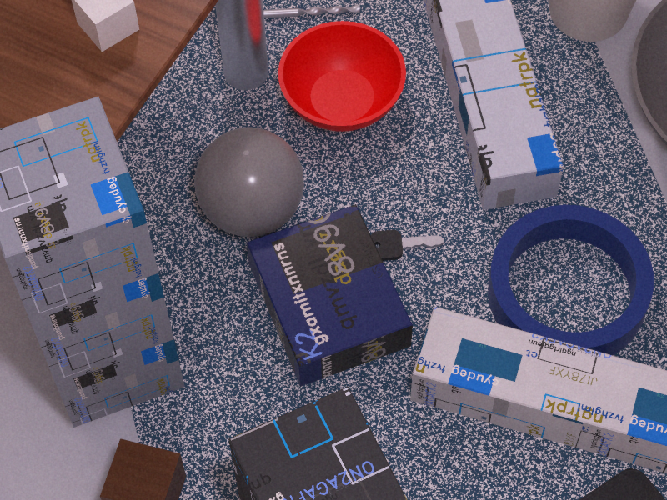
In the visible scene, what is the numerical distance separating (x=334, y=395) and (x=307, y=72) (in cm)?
29.7

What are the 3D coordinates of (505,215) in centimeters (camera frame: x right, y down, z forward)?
(10.8, -2.2, 97.7)

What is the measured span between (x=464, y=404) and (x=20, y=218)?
29.3 centimetres

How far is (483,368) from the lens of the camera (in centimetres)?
88.4

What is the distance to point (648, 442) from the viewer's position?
2.837ft

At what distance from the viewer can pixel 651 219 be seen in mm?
975

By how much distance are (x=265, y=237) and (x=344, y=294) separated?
6.1 cm

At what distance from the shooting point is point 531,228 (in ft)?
3.100

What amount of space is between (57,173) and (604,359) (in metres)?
0.332

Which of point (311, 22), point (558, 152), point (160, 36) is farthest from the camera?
point (311, 22)

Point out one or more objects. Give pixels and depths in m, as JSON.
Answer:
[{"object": "block", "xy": [106, 20], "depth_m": 0.841}]

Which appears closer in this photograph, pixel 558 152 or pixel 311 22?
pixel 558 152

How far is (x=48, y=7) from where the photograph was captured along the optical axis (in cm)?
87.4

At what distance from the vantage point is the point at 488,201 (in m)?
0.970

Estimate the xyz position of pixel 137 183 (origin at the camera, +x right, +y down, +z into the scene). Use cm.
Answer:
(-12.4, -4.2, 99.1)

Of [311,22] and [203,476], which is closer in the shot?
[203,476]

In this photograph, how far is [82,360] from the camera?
0.845 metres

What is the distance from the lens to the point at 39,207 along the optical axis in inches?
29.21
